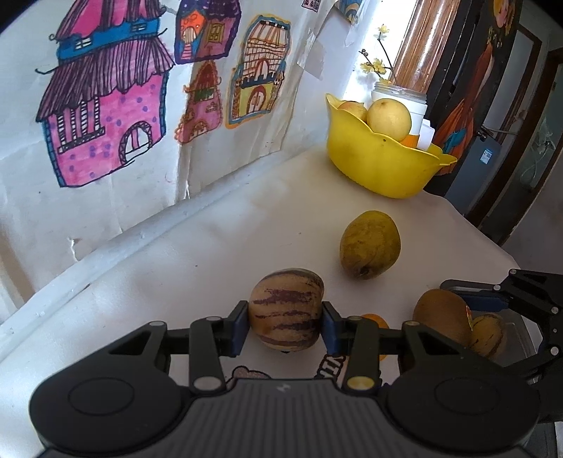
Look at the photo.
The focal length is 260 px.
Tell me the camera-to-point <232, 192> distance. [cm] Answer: Roughly 26.4 cm.
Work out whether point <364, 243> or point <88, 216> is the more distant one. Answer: Point <364, 243>.
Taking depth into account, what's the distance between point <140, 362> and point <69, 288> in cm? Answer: Roughly 11.6 cm.
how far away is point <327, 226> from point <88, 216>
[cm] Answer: Roughly 22.0 cm.
